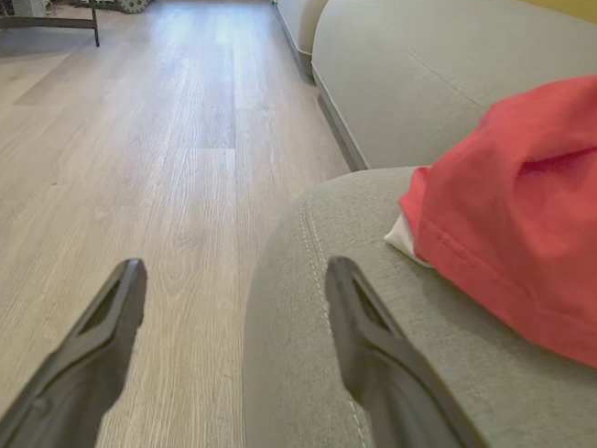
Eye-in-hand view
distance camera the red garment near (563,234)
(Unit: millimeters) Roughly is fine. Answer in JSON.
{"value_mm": 202}

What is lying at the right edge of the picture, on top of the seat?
A piece of red cloth

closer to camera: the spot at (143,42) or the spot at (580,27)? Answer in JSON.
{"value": "spot at (580,27)"}

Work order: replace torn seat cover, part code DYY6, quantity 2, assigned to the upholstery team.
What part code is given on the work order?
DYY6

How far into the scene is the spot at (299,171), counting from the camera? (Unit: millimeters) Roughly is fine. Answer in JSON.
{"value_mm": 1118}

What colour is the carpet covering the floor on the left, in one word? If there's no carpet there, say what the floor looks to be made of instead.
Wood

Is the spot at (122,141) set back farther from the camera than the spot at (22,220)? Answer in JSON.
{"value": true}

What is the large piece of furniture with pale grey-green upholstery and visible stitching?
A sofa

